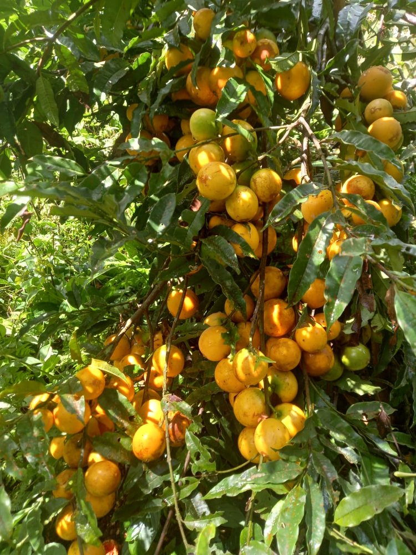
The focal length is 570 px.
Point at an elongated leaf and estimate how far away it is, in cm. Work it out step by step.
Location: (310, 256)
Edges: (289, 303), (329, 213)
Apparent size = √((329 − 289)² + (303 − 213)²) = 98 px
Real size ≈ 10.3 cm
Depth = focal length × real size ÷ apparent size = 570 × 10.3 ÷ 98 = 59.9 cm
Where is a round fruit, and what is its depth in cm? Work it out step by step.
Location: (270, 438)
Edges: (268, 459), (273, 418)
Apparent size = √((273 − 268)² + (459 − 418)²) = 41 px
Real size ≈ 4.4 cm
Depth = focal length × real size ÷ apparent size = 570 × 4.4 ÷ 41 = 61.2 cm
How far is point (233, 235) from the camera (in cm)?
64.6
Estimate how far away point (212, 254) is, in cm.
64.3
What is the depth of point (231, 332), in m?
0.686
